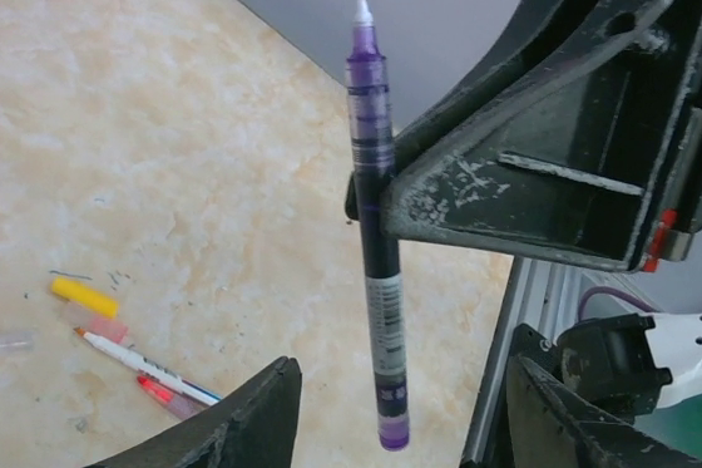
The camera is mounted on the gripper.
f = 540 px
Prompt: With depth measured from the camera, does `depth(the purple pen at pixel 365,65) < depth(the thin white pen at pixel 122,354)` hold?
A. no
B. yes
Response: B

Prompt: Which way would a fan aimed from the purple pen at pixel 365,65 at the yellow cap at pixel 70,289 push the air, left or right as seen by the camera?
A. left
B. right
Response: A

Prompt: If a second camera were placed far out along the first camera's view direction, facing back at it, which object would it see as more distant, the thin white pen at pixel 122,354 or the purple pen at pixel 365,65?
A. the thin white pen
B. the purple pen
Response: B

Prompt: If this image were projected onto a thin translucent screen, which side of the yellow cap at pixel 70,289 would the purple pen at pixel 365,65 seem to be on, right or left, to someone standing beside the projector?
A. right
B. left
Response: A

Prompt: If you had to nudge the thin white pen at pixel 122,354 into the gripper's reach, which direction, left or right, in the camera frame would you nudge it?
A. right
B. left
Response: A

